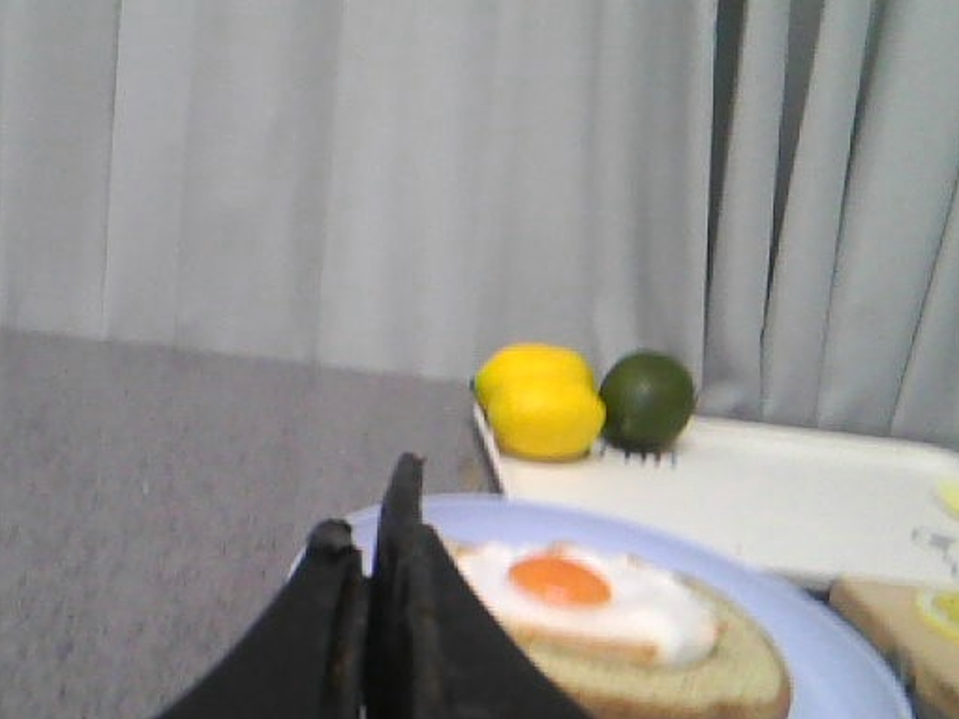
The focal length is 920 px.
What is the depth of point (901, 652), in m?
0.393
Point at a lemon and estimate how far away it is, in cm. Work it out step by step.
Location: (547, 419)
Opposite edges: (488, 418), (603, 418)
Apparent span = 603 - 488 = 115 px
Actual span ≈ 7.6 cm
Depth = focal length × actual span / apparent span = 920 × 7.6 / 115 = 60.8 cm
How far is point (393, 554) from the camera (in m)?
0.107
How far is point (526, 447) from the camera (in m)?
0.600
